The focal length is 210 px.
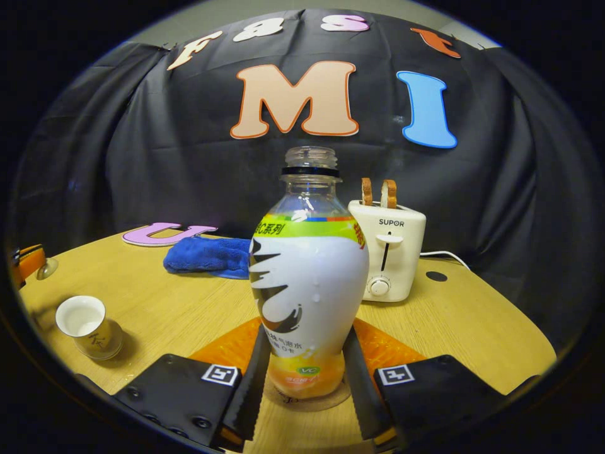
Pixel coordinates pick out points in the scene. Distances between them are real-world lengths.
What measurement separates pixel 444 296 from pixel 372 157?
0.427m

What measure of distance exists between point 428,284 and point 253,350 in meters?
0.420

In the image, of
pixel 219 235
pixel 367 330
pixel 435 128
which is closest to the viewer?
pixel 367 330

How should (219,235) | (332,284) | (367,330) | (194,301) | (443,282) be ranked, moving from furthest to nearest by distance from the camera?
(219,235) > (443,282) > (194,301) > (367,330) > (332,284)

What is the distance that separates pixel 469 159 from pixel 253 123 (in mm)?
648

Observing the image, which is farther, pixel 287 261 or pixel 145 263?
pixel 145 263

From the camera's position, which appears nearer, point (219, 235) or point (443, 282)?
point (443, 282)

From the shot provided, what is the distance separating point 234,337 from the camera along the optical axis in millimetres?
98

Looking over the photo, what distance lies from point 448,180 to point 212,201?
76.7 cm

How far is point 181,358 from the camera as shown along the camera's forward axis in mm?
62

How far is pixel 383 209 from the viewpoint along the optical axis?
0.985 ft

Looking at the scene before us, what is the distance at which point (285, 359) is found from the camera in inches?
3.54

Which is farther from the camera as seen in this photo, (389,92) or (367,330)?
(389,92)

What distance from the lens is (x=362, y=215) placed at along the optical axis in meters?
0.296

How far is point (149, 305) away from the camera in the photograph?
0.237 m

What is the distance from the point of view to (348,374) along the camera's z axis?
0.075 metres

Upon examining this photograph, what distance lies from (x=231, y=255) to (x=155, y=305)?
0.642 feet

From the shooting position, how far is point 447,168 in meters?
0.442

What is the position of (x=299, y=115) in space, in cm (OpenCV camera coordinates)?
(-1.1, -35.6, 49.1)

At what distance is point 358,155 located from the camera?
507 millimetres

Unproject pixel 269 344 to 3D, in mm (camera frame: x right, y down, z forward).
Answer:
(-20, 77, 98)

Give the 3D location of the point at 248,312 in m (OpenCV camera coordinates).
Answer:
(-0.082, 0.145, 0.273)

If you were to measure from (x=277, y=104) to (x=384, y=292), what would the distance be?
23.39 inches
